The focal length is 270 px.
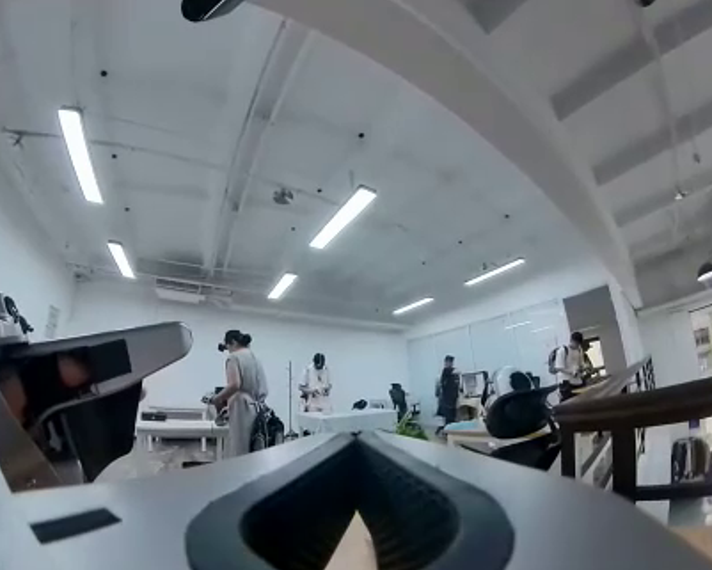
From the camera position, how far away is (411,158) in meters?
3.022

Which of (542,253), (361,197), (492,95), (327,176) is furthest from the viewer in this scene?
(542,253)

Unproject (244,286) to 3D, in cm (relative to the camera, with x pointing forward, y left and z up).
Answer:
(529.7, 230.6, -2.1)

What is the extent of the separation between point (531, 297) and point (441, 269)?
200.7 centimetres

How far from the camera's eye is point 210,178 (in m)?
2.899

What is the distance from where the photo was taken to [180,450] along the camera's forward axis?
3.422m

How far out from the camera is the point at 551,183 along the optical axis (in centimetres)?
137.2

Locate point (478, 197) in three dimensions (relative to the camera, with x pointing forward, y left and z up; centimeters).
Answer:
(368.4, -179.7, 129.7)

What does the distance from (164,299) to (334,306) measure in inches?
145.73

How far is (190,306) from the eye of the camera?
16.343ft

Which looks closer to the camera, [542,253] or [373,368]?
[542,253]

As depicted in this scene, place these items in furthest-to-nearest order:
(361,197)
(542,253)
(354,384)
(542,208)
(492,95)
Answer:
(354,384) > (542,253) > (542,208) > (361,197) > (492,95)

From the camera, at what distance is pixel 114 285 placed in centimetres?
432.0

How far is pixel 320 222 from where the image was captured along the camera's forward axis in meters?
4.138

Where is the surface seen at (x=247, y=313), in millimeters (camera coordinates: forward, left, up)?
(5459, 2310, -591)

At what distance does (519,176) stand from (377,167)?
77.41 inches

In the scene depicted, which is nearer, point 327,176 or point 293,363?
point 327,176

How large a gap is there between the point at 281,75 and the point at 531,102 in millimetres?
2439

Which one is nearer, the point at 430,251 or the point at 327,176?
the point at 327,176

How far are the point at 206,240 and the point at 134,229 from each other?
1.208 m

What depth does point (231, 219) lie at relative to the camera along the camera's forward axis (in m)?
3.672

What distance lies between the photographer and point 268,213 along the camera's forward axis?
3.839m

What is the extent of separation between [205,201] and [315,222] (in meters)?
1.635
